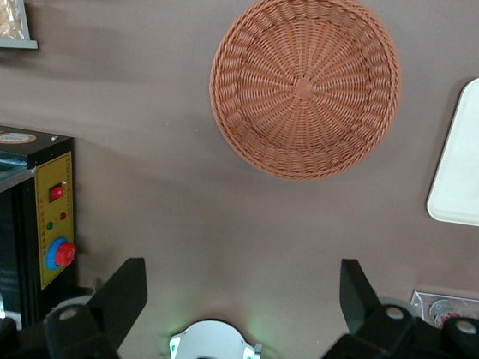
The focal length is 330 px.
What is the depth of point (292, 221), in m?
0.641
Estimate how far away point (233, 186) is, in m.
0.623
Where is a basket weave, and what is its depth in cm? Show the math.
Pixel: (305, 88)
Edge pixels: (210, 83), (400, 83)
Apparent size = 400 - 210 = 190 px
Actual size ~ 29.0 cm
Distance = focal length * actual size / apparent size = 330 * 29.0 / 190 = 50.4 cm
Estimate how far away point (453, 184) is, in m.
0.607
